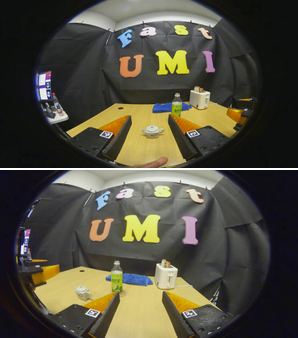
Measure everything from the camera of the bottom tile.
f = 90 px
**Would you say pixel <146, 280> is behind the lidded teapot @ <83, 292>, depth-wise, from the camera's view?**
yes

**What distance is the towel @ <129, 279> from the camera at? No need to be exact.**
Around 61 cm.

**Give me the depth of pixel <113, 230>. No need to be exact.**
Approximately 83 cm.

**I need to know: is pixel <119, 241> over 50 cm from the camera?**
yes

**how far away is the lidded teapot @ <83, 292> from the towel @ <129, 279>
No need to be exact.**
It comes to 39 cm.

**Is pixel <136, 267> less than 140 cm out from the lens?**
yes

